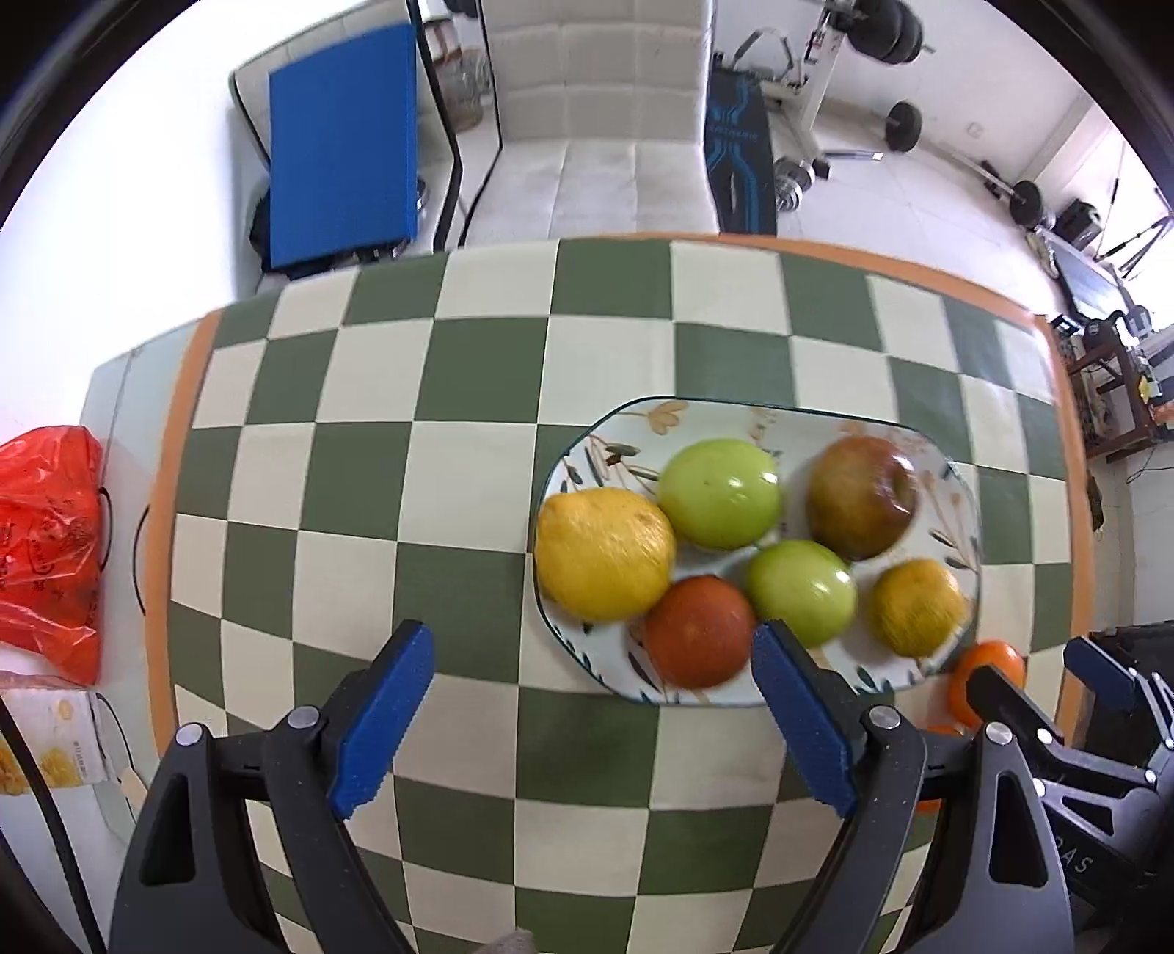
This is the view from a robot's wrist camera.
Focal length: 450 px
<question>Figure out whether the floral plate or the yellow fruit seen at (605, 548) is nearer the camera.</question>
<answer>The yellow fruit is closest.</answer>
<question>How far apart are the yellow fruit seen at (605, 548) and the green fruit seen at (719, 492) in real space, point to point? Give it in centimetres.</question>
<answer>About 5.7 cm, straight-line.</answer>
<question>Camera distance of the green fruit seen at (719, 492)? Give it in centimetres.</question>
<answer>19.2 cm, roughly.</answer>
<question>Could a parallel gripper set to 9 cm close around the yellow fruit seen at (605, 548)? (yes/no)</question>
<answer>yes</answer>
